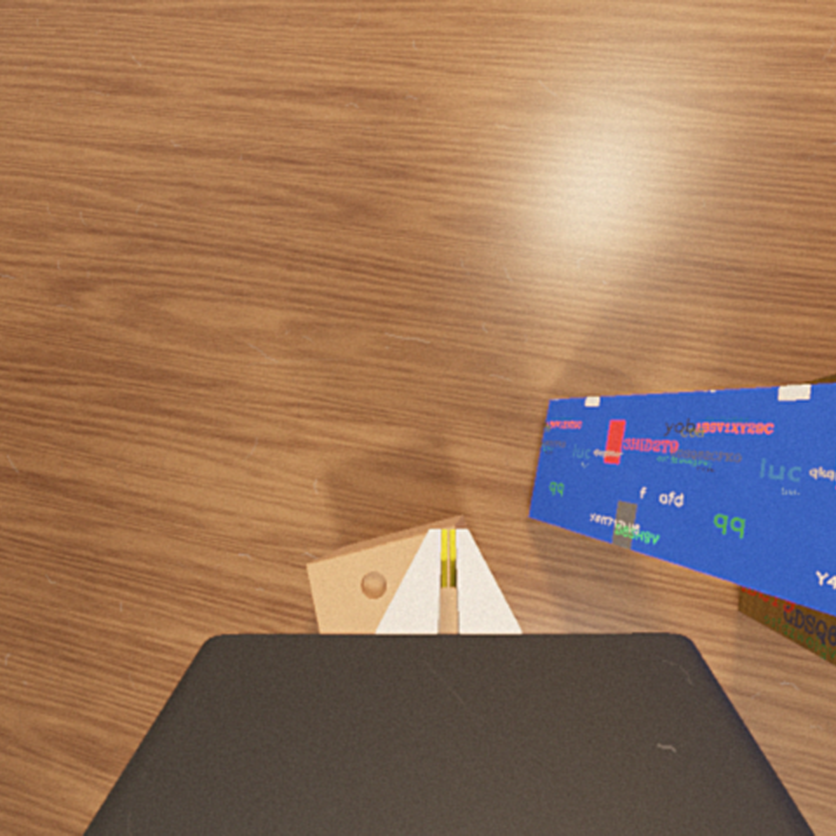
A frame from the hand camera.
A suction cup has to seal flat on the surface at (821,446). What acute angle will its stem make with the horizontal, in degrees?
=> approx. 35 deg
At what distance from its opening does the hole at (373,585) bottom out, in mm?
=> approx. 4mm
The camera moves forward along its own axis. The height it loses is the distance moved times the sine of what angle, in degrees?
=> approx. 77 deg
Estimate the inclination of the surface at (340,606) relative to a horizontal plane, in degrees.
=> approx. 0 deg
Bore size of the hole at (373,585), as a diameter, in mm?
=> approx. 10mm
